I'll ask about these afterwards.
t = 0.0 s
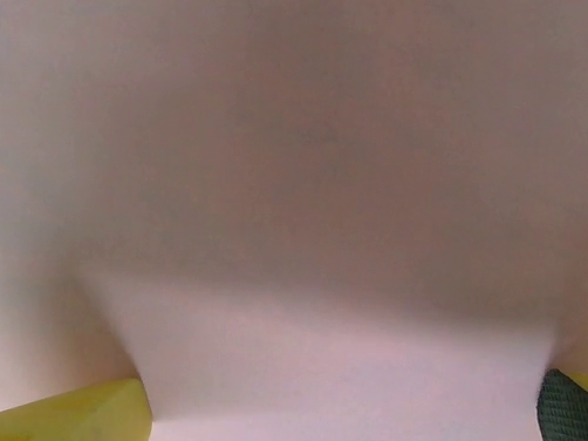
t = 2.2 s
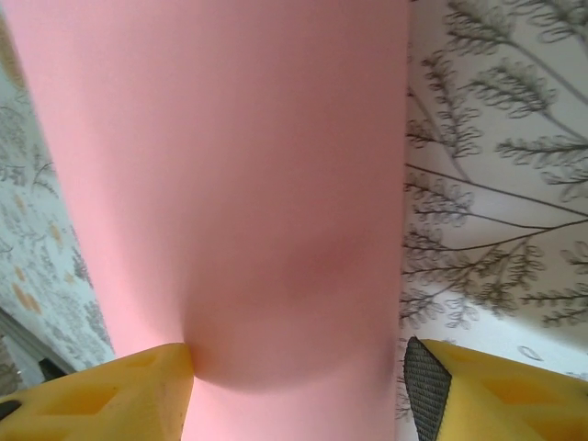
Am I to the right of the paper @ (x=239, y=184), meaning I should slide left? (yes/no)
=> yes
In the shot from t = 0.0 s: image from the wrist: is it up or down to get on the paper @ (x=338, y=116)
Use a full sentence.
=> In my own camera frame, to point at the paper @ (x=338, y=116) I have to go up.
